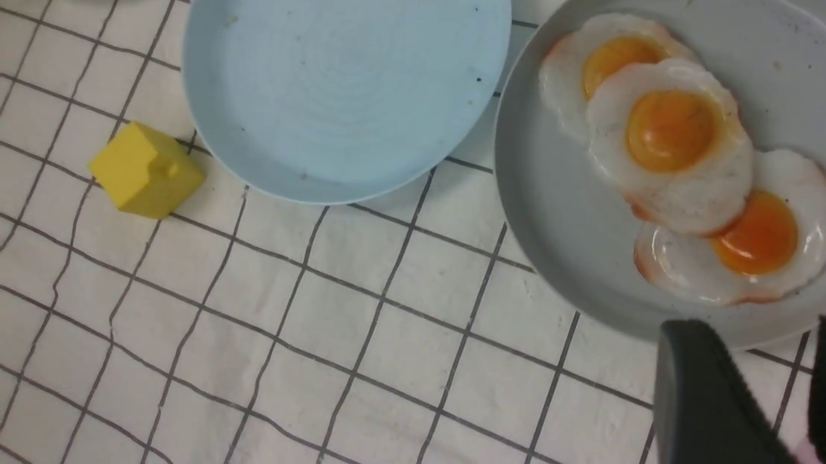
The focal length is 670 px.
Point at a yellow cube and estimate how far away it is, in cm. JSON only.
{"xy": [144, 168], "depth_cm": 35.4}
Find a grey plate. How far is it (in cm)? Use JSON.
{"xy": [796, 48], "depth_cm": 31.9}
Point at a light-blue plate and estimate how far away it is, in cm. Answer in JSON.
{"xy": [349, 29], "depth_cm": 37.8}
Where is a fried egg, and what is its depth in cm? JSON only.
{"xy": [747, 265], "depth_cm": 30.1}
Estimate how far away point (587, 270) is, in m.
0.323
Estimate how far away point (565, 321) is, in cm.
32.3
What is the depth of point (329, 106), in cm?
37.2
